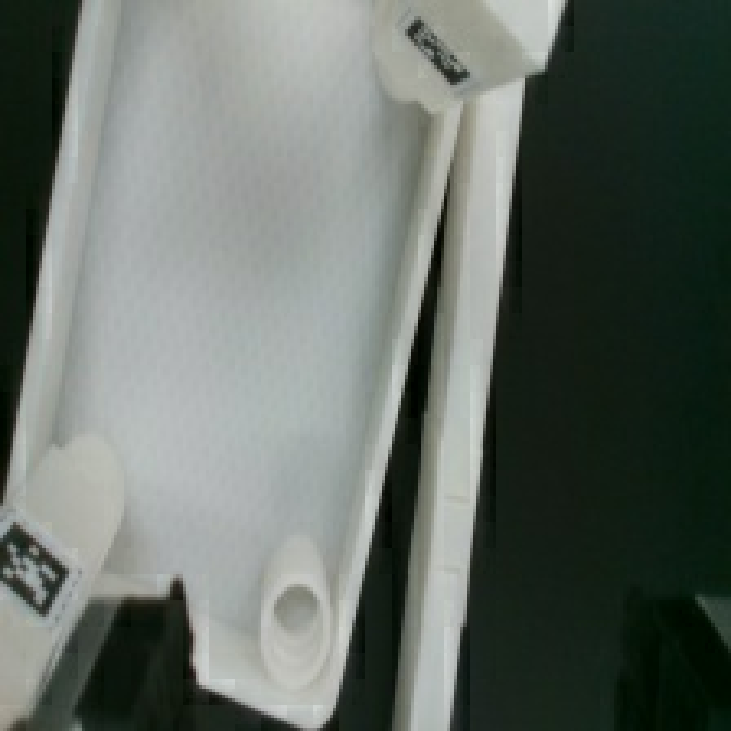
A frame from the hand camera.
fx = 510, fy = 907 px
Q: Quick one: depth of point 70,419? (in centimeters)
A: 23.9cm.
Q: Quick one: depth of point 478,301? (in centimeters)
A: 23.6cm.
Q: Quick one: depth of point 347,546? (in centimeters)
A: 25.5cm.
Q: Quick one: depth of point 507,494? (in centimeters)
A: 28.1cm.
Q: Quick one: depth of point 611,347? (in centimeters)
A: 28.1cm.
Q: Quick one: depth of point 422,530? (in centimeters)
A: 26.1cm.
